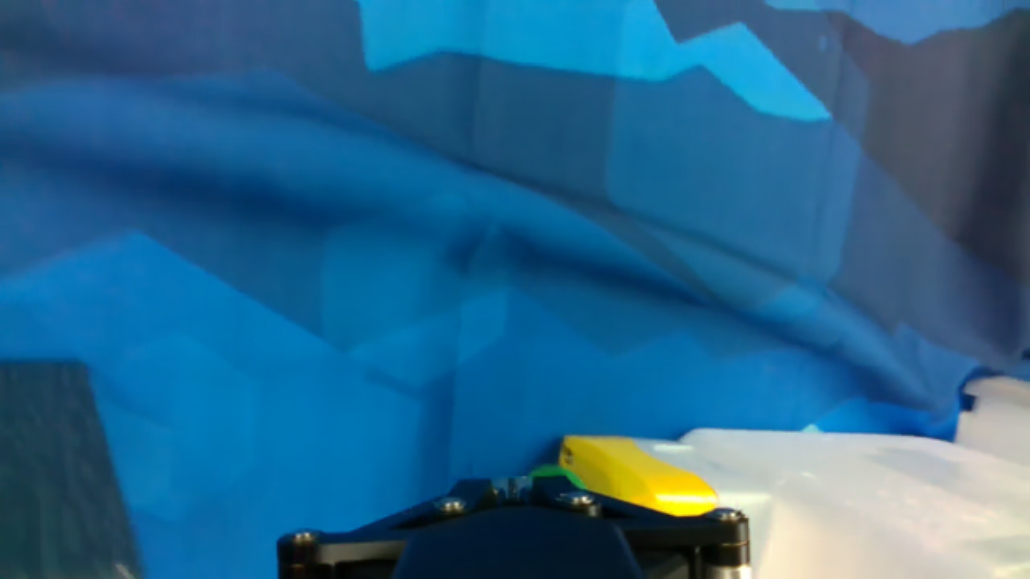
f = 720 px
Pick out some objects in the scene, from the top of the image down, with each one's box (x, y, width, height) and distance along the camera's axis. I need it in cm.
1. dark gray panel: [0, 362, 142, 217]; 14.2 cm
2. white plastic box: [637, 429, 393, 150]; 30.4 cm
3. yellow plastic object: [560, 436, 158, 80]; 30.8 cm

